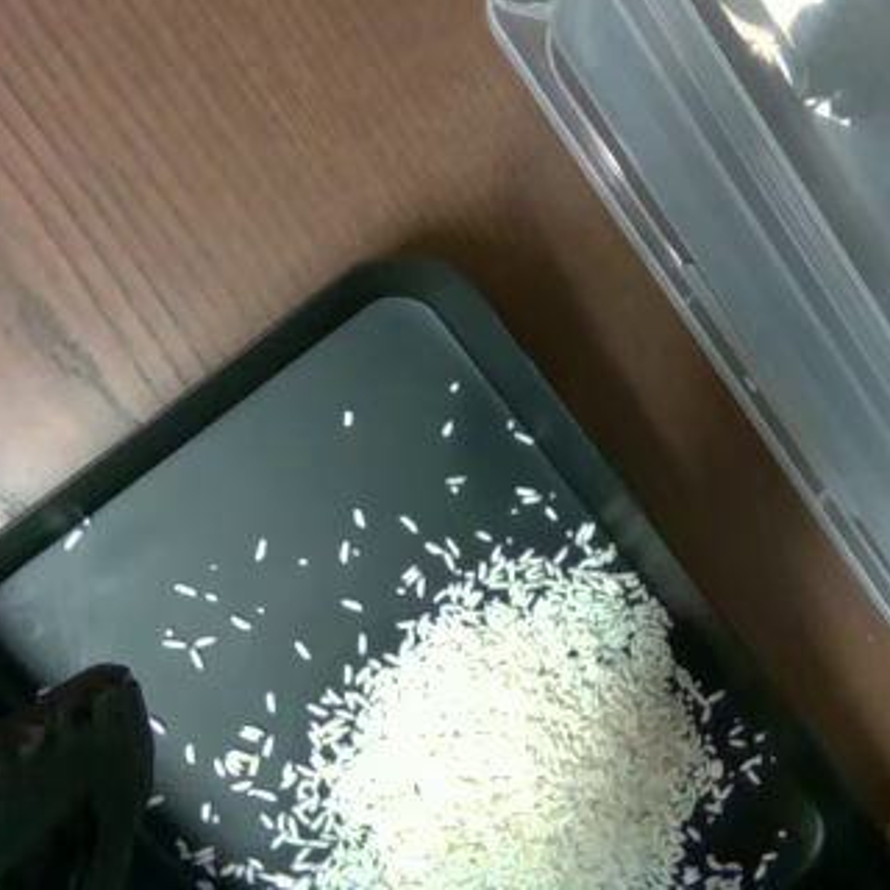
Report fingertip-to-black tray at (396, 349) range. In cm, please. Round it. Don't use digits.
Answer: Twenty centimetres
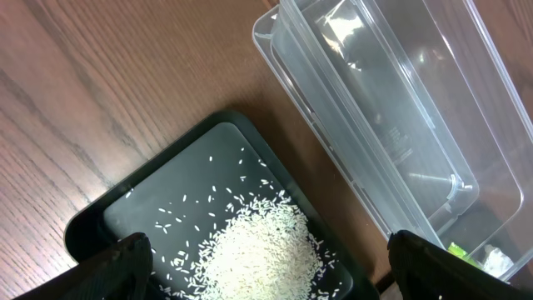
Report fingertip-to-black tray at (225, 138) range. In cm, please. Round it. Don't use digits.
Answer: Twenty centimetres
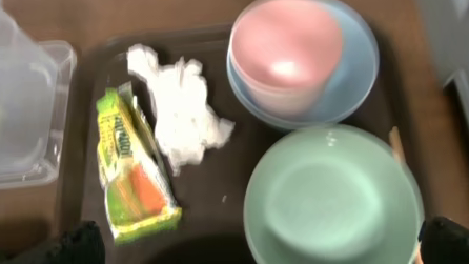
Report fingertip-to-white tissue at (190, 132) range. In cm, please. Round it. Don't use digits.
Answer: Twenty centimetres
